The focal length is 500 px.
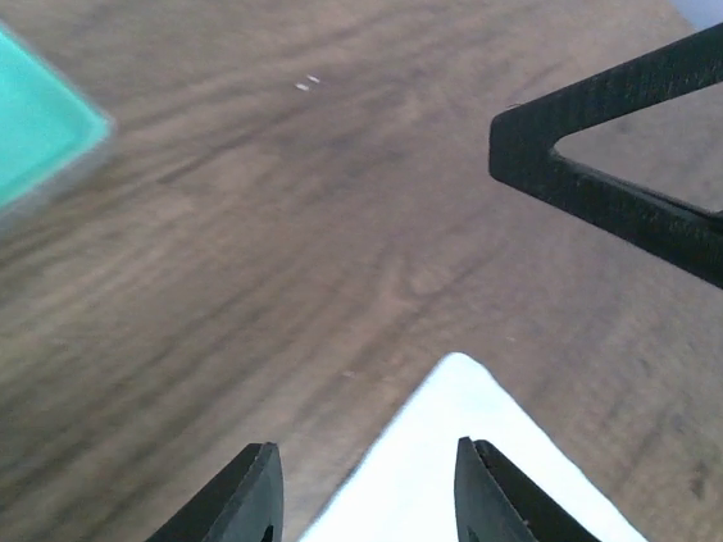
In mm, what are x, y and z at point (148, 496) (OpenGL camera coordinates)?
(-66, -70, -153)

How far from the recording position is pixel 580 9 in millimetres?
349

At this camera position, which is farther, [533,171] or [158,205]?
[158,205]

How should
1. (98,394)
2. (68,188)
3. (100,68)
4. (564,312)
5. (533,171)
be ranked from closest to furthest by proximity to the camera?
1. (533,171)
2. (98,394)
3. (68,188)
4. (100,68)
5. (564,312)

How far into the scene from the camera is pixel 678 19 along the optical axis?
397 mm

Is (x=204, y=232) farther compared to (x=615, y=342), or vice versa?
(x=615, y=342)

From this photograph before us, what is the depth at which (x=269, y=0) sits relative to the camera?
247 mm

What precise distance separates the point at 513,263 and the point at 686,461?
0.421 feet

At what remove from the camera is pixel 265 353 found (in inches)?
7.22

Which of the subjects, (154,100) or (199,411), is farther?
(154,100)

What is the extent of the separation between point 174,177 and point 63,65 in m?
0.061

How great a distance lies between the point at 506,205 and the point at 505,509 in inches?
8.15

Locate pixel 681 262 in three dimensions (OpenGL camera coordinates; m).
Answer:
(0.066, 0.002, -0.102)

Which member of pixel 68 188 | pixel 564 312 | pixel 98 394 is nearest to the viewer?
pixel 98 394

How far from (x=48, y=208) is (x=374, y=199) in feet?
0.415

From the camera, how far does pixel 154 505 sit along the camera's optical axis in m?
0.153

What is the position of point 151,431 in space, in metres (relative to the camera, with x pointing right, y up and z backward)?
(-0.068, -0.052, -0.160)

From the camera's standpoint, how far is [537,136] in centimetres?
11.4

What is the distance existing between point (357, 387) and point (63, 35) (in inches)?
7.11

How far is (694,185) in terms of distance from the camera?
0.322 meters

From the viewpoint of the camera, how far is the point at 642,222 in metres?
0.106

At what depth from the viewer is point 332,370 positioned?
0.623 feet

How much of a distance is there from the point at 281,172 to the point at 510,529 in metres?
0.176
